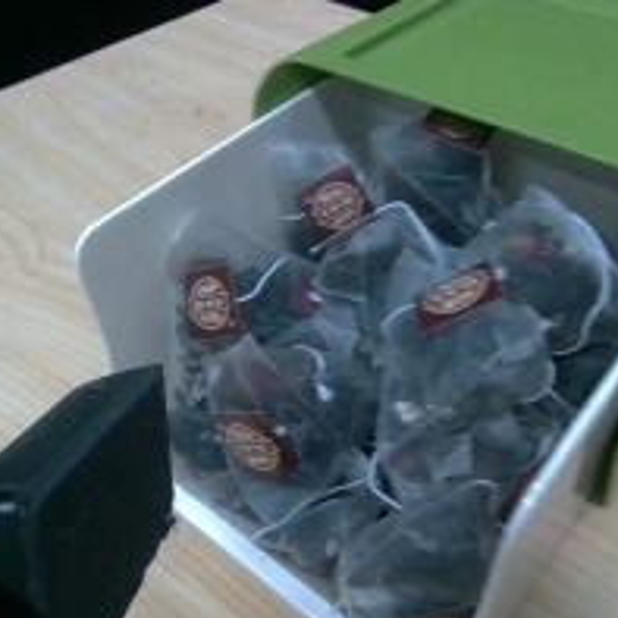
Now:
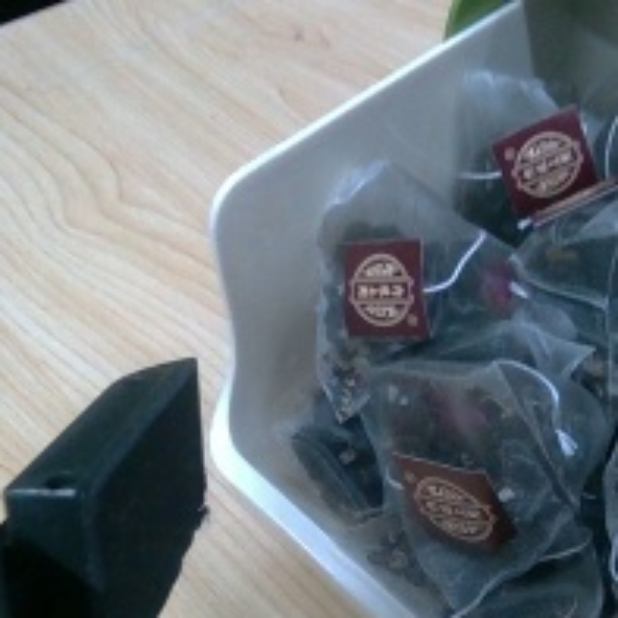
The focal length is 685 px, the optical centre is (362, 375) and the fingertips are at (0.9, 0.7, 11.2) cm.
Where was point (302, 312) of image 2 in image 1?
[160, 326]
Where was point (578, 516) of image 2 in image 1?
[361, 458]
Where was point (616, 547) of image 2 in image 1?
[373, 468]
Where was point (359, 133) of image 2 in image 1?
[195, 190]
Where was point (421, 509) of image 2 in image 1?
[233, 452]
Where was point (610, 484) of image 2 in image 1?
[379, 430]
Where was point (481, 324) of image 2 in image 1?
[290, 324]
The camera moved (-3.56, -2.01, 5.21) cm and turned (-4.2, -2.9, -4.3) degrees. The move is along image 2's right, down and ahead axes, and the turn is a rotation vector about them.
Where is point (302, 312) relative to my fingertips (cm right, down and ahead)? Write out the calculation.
In image 1: (160, 326)
Lens distortion: small
Without the rotation = (160, 326) rotated by (4.2, 2.9, 4.3) degrees = (202, 263)
Disparity in x = 202 - 302 = -100 px
Pixels from centre = 202 - 362 = -160 px
Depth = (focal length * move right - pixels from centre * move ahead) / disparity = (685 * (-3.56) - (-160) * 5.21) / (-100) = (-2438.6 - (-833.6)) / (-100) = -1605 / (-100) = 16.1 cm
Right of the camera = (x - centre x) * depth / focal length = (302 - 362) * 16.1 / 685 = -1.4 cm
Down from the camera = (y - centre y) * depth / focal length = (312 - 375) * 16.1 / 685 = -1.5 cm
Offset = (right, down, depth) - fingertips = (-1.4, -1.5, 16.1) - (0.9, 0.7, 11.2) = (-2.3, -2.2, 4.9) cm
Is that point where the fingertips would close? no
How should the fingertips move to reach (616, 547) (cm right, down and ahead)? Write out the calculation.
In image 1: (373, 468)
Lens distortion: small
Without the rotation = (373, 468) rotated by (4.2, 2.9, 4.3) degrees = (402, 419)
Disparity in x = 402 - 616 = -214 px
Pixels from centre = 402 - 362 = 40 px
Depth = (focal length * move right - pixels from centre * move ahead) / disparity = (685 * (-3.56) - 40 * 5.21) / (-214) = (-2438.6 - 208.4) / (-214) = -2647 / (-214) = 12.4 cm
Right of the camera = (x - centre x) * depth / focal length = (616 - 362) * 12.4 / 685 = 4.6 cm
Down from the camera = (y - centre y) * depth / focal length = (547 - 375) * 12.4 / 685 = 3.1 cm
Offset = (right, down, depth) - fingertips = (4.6, 3.1, 12.4) - (0.9, 0.7, 11.2) = (3.7, 2.4, 1.2) cm
Is that point where the fingertips would close? no
